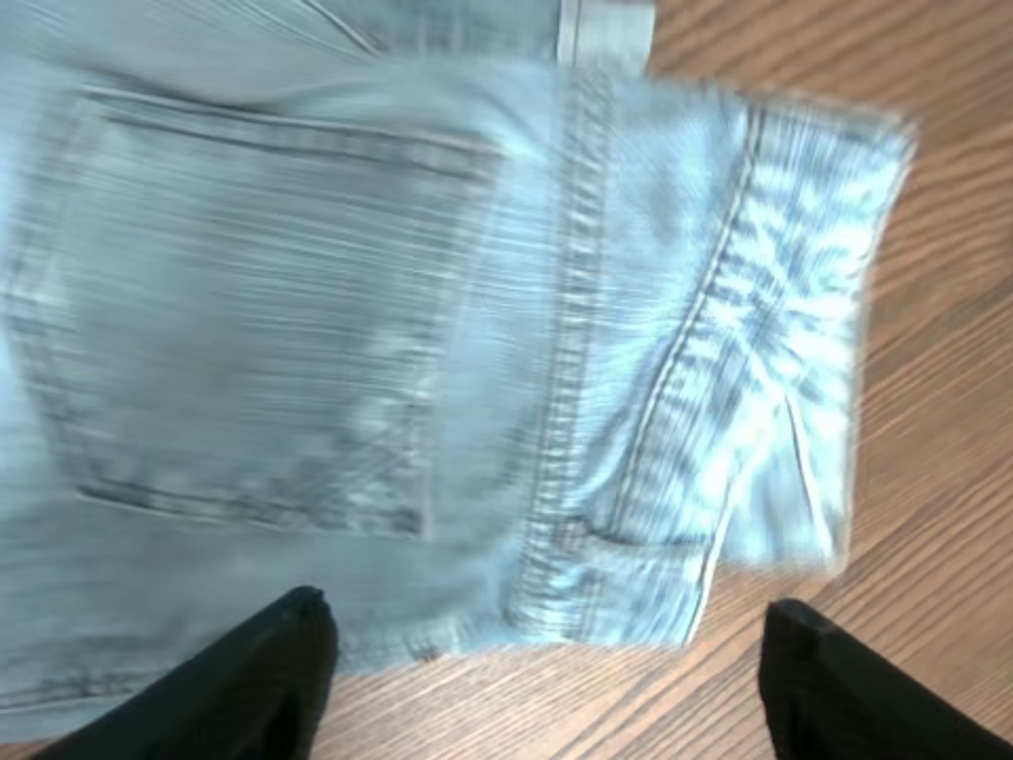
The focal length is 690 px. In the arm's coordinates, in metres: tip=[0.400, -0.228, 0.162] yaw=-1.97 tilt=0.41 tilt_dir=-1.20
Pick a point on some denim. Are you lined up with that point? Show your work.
Denim: pixel (383, 334)
Where the gripper would land: (413, 393)
Offset right in the picture ≈ -0.011 m
Offset up in the picture ≈ 0.023 m
Picture right, in the arm's axes = (cos(yaw), sin(yaw)) = (cos(-1.97), sin(-1.97)) = (-0.389, -0.921)
Picture up, in the arm's axes = (-sin(yaw), cos(yaw)) = (0.921, -0.389)
Move = offset right * picture right + offset up * picture up = -0.011 * (-0.389, -0.921) + 0.023 * (0.921, -0.389) = (0.025, 0.001) m
Goal = tip + move = (0.400, -0.228) + (0.025, 0.001) = (0.425, -0.227) m
Distance to move = sqrt(0.025^2 + 0.001^2) = 0.025 m
Lined up (within 0.02 m)? 0.025 >= 0.02, so no
